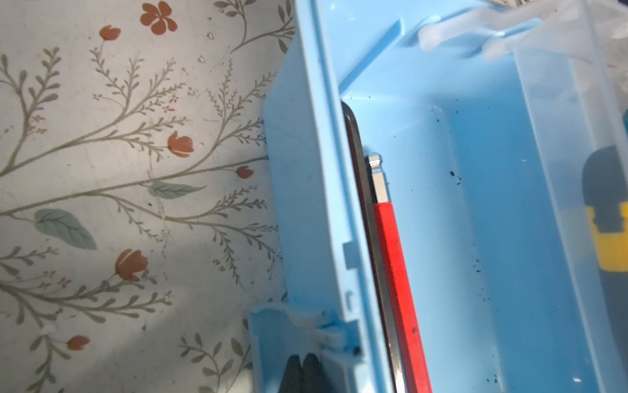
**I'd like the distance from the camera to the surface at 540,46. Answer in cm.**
12.4

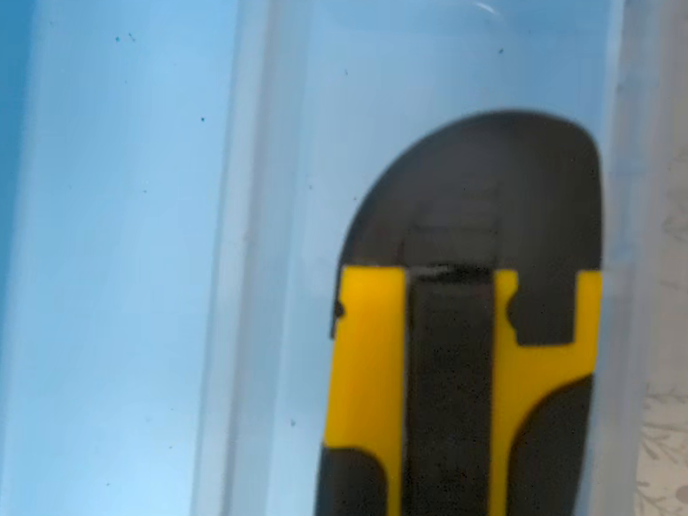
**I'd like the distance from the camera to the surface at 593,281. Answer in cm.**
8.4

